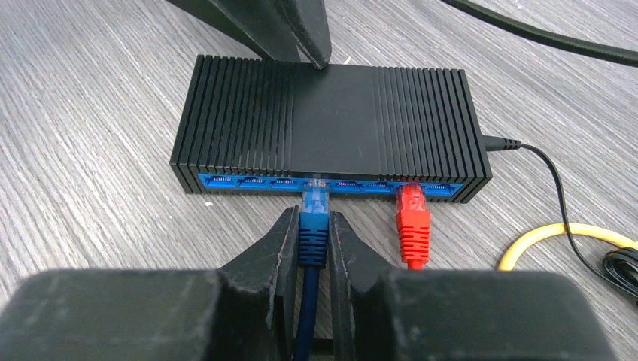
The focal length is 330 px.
1. Identify the one closer to the camera: the spot at pixel (314, 143) or the spot at pixel (93, 33).
The spot at pixel (314, 143).
2. Identify the one closer to the camera: the spot at pixel (382, 51) or the spot at pixel (32, 262).
The spot at pixel (32, 262).
3. Identify the one closer to the camera: the spot at pixel (609, 97) or the spot at pixel (304, 279).
The spot at pixel (304, 279).
4. Measure the spot at pixel (609, 97) to the spot at pixel (93, 33), straight line. Measure in millimetres.
328mm.
5. What's the camera's distance to the spot at pixel (465, 166) in millimetres?
144mm.
